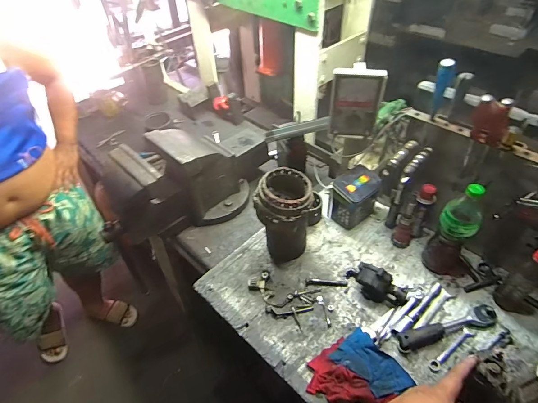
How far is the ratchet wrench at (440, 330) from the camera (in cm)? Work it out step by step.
Opposite edges: (398, 343), (495, 312)
Actual size parallel to the image plane ≈ 22.7 cm
Size in pixels = √((495 − 398)² + (343 − 312)²) = 102 px
Focal length ≈ 330 px
Distance = focal length × actual size ÷ size in pixels = 330 × 22.7 ÷ 102 = 73.4 cm
